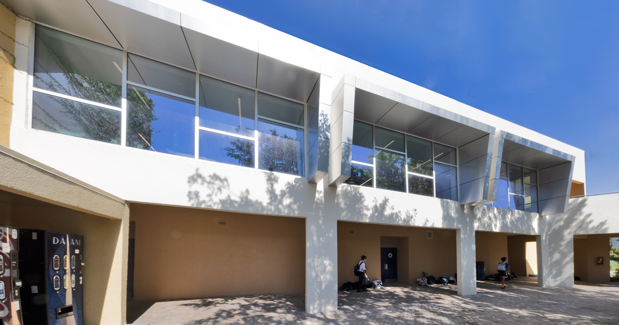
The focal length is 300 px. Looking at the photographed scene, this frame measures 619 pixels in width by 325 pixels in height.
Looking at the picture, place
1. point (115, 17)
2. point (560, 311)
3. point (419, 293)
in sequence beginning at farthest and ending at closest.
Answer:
point (419, 293) > point (560, 311) > point (115, 17)

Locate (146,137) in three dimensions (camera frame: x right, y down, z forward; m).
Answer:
(-3.72, -0.56, 6.78)

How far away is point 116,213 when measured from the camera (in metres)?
5.65

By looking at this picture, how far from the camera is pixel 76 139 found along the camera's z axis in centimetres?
591

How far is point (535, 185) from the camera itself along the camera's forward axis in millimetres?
14406

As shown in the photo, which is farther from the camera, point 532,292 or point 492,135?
point 532,292

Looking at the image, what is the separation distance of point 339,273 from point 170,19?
1017 cm

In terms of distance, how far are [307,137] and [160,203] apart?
4.31 meters

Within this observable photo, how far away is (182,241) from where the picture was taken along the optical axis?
941cm

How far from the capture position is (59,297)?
4.84m

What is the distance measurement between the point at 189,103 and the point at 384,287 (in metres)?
10.4

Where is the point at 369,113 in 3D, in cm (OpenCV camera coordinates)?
(191, -157, 945)

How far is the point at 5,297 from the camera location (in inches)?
152

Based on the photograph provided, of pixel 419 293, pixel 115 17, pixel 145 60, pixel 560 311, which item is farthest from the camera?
pixel 419 293

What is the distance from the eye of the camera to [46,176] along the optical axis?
12.8 feet

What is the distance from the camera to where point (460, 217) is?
11180 mm

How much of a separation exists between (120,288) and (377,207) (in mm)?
6905

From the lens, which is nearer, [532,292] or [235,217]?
[235,217]

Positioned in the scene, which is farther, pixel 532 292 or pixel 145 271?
pixel 532 292

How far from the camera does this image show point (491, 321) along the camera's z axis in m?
7.54

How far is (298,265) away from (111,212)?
706cm

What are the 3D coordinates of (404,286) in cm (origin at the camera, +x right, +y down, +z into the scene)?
(407, 531, 1270)

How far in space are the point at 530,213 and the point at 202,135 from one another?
578 inches
